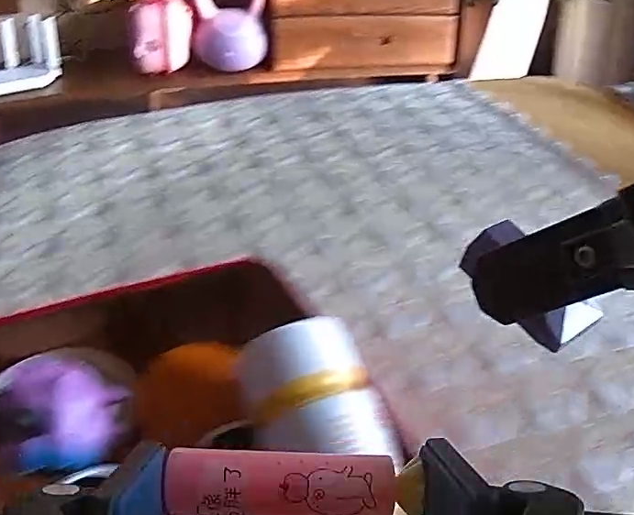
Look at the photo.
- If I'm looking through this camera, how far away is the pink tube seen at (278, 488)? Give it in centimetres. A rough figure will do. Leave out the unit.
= 14
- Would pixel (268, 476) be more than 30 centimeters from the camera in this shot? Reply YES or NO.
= NO
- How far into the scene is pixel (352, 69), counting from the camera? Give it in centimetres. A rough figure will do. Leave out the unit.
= 178
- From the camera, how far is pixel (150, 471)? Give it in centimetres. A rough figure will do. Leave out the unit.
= 13
